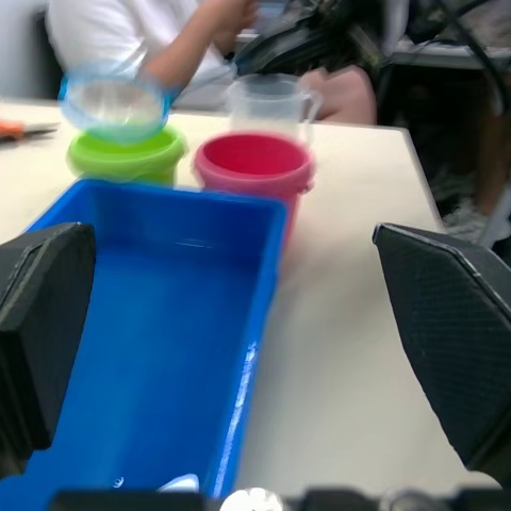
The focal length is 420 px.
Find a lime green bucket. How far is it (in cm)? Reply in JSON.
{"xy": [150, 160], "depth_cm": 37.1}
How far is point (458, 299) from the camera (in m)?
0.07
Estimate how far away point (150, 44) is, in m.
0.86
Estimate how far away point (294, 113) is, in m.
0.40
